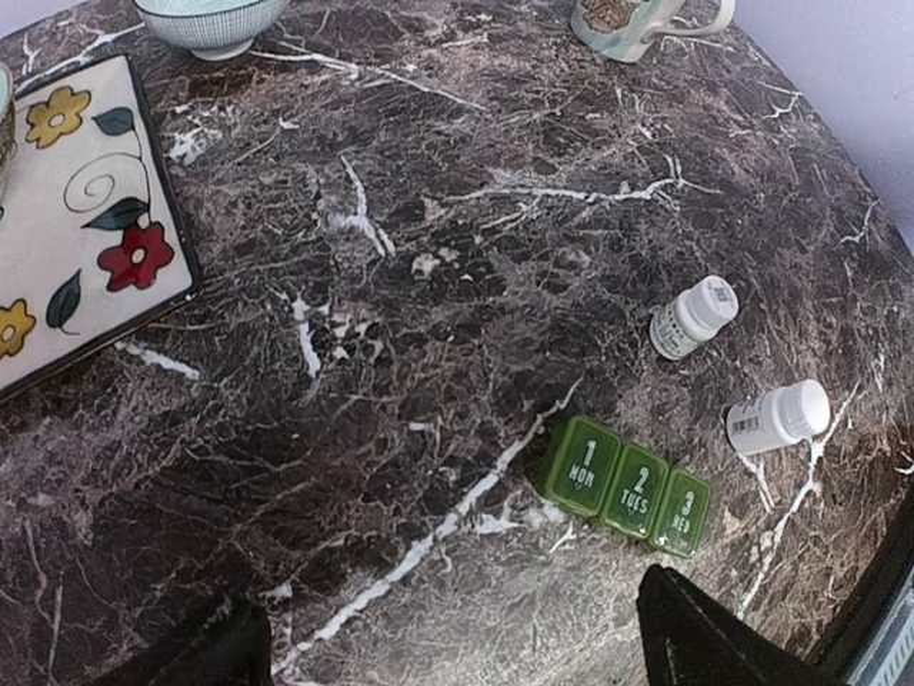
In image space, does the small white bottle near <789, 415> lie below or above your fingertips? Above
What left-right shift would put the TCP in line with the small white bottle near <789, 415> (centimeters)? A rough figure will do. Right: 17 cm
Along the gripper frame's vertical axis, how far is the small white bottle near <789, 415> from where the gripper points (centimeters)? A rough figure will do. Down: 3 cm
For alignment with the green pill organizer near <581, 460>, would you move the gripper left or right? Right
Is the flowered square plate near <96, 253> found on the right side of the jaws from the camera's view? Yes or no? No
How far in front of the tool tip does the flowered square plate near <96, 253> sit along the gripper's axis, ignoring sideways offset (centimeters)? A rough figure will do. 14 cm
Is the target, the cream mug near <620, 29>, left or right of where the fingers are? Right
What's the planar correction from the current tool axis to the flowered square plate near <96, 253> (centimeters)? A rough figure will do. Left: 18 cm / up: 5 cm
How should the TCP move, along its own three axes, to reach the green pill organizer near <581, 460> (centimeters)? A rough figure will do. Right: 6 cm / down: 4 cm / forward: 10 cm
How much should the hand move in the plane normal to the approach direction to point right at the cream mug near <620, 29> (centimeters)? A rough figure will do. Right: 14 cm / up: 19 cm
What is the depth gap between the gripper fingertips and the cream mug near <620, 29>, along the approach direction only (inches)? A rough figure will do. 14 in
